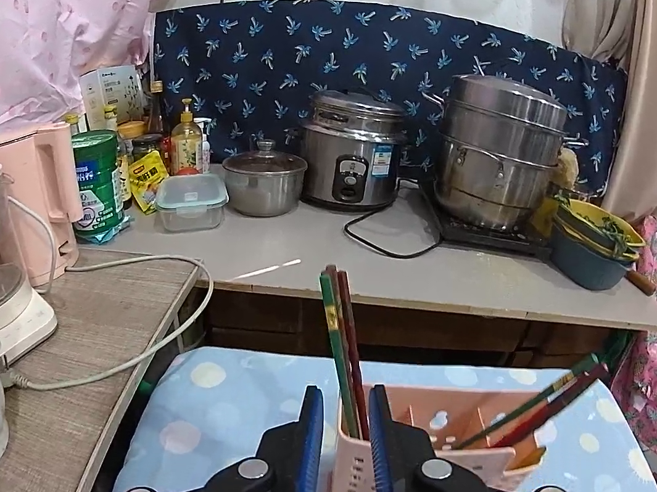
Please check if the steel rice cooker located at x=352, y=134's width goes beyond 40 cm. (yes/no)
no
I need the actual distance from the steel rice cooker located at x=352, y=134 to the blue spotted cloth located at x=208, y=413, not the on-screen one. I need it in centimeters. A rough figure will do. Reply in plain English.
Straight-line distance, the steel rice cooker located at x=352, y=134 to the blue spotted cloth located at x=208, y=413: 62 cm.
